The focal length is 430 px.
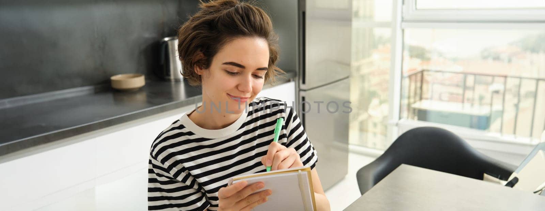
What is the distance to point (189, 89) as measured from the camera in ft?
7.15

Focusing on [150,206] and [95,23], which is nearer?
[150,206]

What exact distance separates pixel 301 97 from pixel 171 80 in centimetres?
78

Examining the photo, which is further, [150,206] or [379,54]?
[379,54]

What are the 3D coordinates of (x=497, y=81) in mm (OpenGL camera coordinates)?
(1535, 164, -2900)

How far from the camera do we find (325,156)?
2793 millimetres

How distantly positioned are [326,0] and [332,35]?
231mm

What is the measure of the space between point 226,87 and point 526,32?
7.90 ft

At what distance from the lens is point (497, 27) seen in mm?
2775

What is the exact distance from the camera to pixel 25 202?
1418 millimetres

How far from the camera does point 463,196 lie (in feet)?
4.09

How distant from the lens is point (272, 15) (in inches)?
102

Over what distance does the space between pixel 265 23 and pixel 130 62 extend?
1457 mm

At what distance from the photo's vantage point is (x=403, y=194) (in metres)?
1.28

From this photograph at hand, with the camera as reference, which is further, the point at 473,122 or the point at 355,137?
the point at 355,137

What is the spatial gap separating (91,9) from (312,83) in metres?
1.29

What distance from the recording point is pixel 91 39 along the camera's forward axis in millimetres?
2156

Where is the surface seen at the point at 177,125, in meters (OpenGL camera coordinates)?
(-0.26, -0.05, -1.15)

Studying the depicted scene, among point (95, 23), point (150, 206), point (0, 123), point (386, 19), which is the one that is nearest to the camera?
point (150, 206)

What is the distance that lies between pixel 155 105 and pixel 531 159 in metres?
1.54

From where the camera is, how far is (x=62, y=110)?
1815 millimetres

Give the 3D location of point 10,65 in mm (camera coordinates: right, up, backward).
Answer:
(-1158, 178, -1883)

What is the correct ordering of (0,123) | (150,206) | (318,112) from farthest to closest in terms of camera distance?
(318,112)
(0,123)
(150,206)
